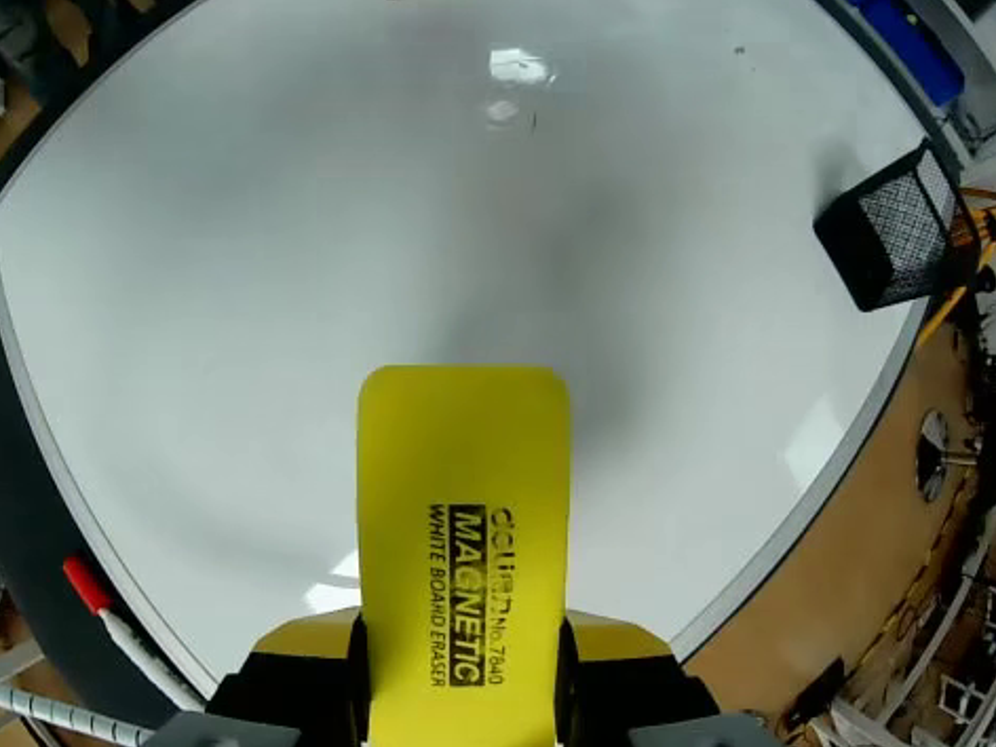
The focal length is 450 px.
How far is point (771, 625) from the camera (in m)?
0.205
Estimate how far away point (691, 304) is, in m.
0.198
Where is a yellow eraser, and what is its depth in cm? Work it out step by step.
Position in the image: (463, 446)
Opposite edges: (361, 571), (564, 571)
Span in pixels = 564 − 361 = 203 px
Actual span ≈ 4.3 cm
Depth = focal length × actual span ÷ span in pixels = 450 × 4.3 ÷ 203 = 9.5 cm
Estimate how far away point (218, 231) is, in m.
0.192
